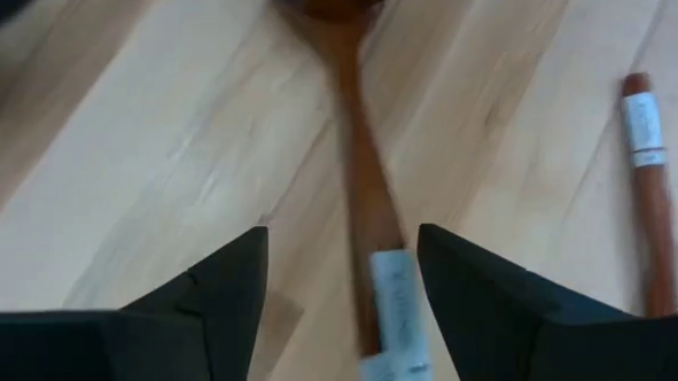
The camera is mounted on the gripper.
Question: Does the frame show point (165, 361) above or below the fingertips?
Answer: below

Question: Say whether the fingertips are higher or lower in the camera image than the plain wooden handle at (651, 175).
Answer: lower

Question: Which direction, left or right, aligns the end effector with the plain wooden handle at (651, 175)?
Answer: right

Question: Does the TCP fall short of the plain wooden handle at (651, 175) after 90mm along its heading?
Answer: no

